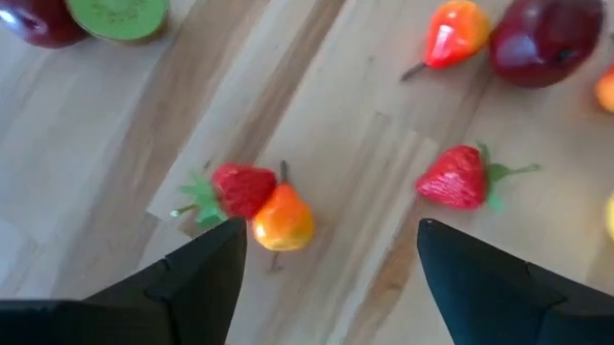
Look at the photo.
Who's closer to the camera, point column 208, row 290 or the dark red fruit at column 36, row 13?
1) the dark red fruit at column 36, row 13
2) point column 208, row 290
2
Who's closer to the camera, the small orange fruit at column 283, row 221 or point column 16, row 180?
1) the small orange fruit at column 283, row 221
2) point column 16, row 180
1
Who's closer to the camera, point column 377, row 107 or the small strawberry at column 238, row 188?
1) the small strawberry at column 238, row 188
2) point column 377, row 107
1
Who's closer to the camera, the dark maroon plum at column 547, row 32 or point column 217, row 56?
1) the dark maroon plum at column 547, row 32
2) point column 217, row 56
1
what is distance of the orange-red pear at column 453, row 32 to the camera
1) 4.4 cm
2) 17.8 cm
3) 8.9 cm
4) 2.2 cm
2
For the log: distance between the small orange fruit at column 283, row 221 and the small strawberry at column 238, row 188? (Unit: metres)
0.028 m.
